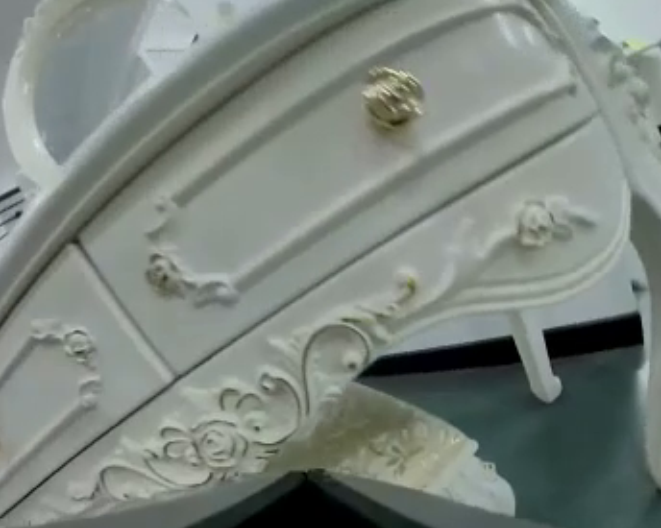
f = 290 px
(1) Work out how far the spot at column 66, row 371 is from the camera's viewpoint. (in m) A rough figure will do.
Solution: 0.14 m
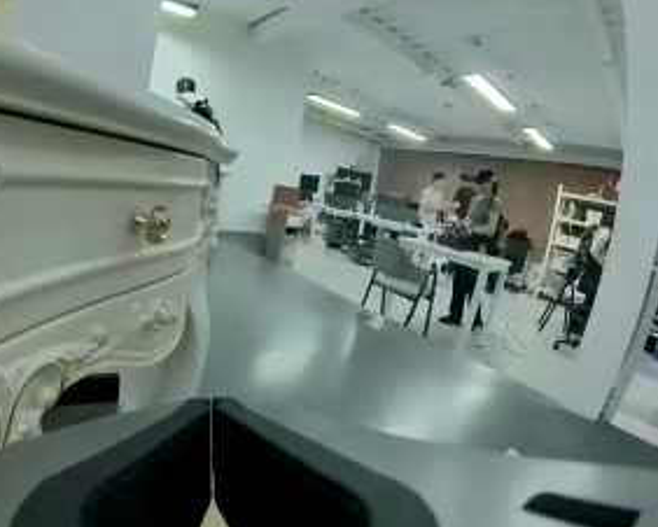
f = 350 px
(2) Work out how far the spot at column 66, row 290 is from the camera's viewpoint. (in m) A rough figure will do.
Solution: 0.17 m
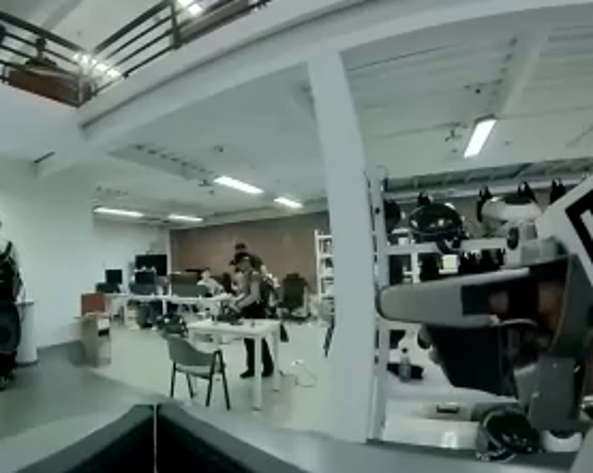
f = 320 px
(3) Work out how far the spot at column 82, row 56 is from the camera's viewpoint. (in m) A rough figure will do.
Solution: 2.89 m
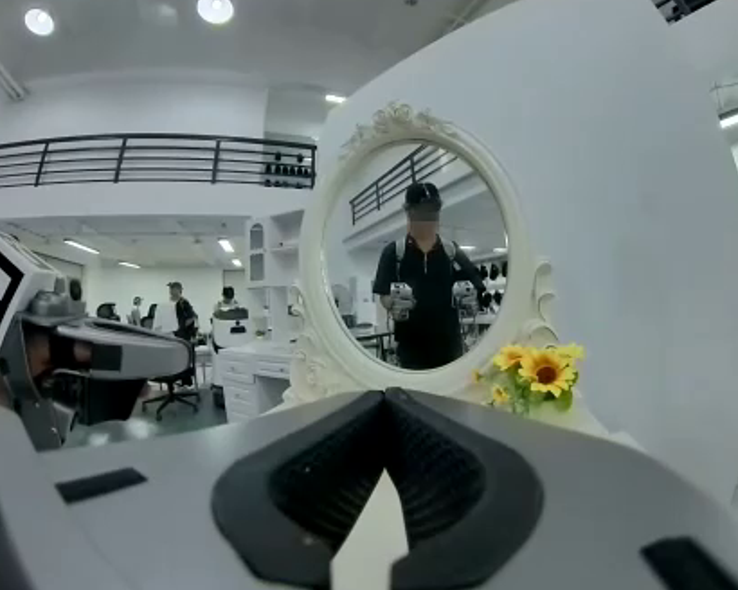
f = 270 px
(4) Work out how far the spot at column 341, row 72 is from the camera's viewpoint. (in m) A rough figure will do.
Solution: 3.99 m
